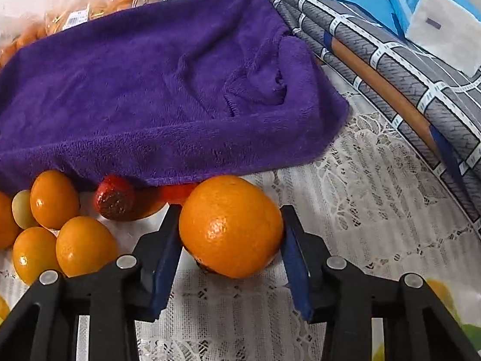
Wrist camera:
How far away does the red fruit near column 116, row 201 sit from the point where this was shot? 12.5 centimetres.
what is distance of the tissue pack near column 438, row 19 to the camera 14.8 centimetres.
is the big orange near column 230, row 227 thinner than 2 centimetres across No.
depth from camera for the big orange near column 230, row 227 9.1 centimetres.
